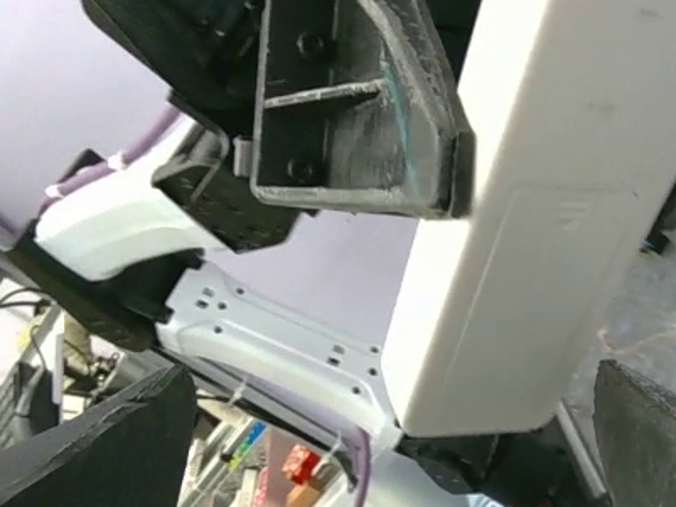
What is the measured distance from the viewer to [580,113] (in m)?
0.11

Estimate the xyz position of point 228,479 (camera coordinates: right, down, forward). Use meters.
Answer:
(-0.182, 0.381, 1.223)

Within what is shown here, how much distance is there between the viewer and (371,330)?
86.7 centimetres

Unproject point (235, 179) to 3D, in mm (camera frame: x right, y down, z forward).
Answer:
(-43, -31, 316)

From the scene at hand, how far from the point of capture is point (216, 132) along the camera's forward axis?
0.31m

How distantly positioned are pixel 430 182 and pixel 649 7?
0.135ft

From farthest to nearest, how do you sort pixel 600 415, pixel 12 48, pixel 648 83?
pixel 12 48
pixel 600 415
pixel 648 83

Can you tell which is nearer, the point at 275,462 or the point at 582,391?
the point at 582,391

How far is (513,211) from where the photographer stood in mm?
115

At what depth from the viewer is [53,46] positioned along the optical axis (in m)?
0.75

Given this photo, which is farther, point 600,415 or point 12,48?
point 12,48

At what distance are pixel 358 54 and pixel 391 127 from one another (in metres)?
0.03

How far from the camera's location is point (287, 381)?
526mm

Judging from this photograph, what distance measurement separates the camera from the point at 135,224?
416mm

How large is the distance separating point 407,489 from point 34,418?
0.40 m

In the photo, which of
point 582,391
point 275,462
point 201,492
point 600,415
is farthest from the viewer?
point 201,492

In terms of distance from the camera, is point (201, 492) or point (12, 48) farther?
point (201, 492)

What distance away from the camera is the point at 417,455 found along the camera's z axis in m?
0.52

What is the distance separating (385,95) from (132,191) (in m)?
0.27

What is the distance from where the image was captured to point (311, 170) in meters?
0.18

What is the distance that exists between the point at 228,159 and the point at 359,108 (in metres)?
0.16

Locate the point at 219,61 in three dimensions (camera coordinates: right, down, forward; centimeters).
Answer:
(-4.1, -6.8, 26.8)

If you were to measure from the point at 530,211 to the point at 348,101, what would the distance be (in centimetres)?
6.1
